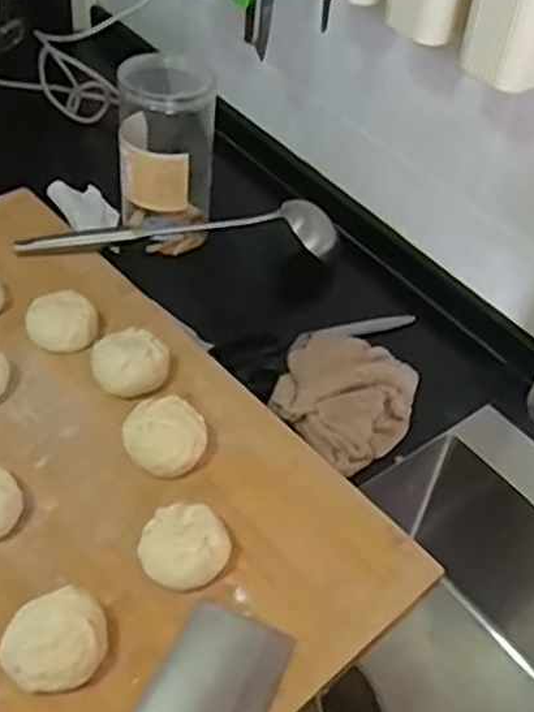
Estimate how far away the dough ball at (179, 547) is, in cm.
59.3
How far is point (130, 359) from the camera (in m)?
0.699
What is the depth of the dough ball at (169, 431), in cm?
66.4
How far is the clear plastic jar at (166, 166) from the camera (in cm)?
87.2
